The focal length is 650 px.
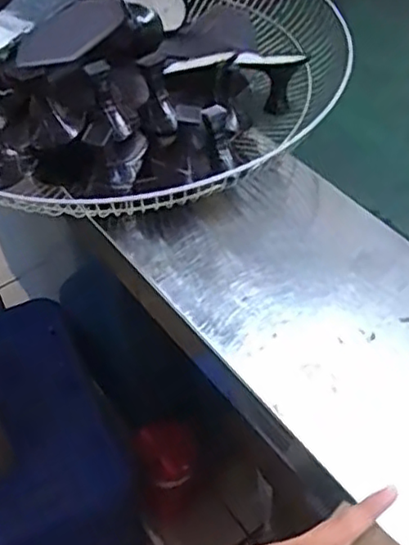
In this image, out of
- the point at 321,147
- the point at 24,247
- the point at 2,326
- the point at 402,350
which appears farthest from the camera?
the point at 24,247

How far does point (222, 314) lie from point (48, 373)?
1.949 ft

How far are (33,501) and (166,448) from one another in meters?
0.211

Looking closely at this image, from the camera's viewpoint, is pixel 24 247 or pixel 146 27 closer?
pixel 146 27

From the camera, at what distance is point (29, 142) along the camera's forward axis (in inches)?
21.32

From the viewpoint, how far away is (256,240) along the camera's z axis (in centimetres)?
55.0

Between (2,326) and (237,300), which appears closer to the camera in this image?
(237,300)

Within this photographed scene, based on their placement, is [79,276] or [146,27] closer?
[146,27]

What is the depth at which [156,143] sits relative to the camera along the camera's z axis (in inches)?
21.37

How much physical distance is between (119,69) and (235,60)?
0.343 feet

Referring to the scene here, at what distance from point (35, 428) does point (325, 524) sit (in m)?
0.714

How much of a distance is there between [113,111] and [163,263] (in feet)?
0.430

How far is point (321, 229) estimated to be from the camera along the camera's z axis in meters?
0.567

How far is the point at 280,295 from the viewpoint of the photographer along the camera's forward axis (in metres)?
0.516

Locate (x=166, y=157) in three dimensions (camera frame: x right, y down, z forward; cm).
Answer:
(-3.2, -9.5, 53.4)

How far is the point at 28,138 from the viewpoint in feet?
1.788

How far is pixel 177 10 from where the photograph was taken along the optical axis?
0.713m

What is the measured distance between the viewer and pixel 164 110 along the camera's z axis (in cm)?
53.5

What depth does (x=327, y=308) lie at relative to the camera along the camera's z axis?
509mm

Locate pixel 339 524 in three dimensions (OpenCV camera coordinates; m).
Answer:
(0.073, 0.136, 0.358)

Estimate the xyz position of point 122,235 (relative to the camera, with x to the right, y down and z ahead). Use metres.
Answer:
(-0.071, -0.032, 0.554)

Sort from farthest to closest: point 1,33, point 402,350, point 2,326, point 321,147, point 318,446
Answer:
point 2,326, point 321,147, point 1,33, point 402,350, point 318,446

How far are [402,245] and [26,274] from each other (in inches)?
43.54
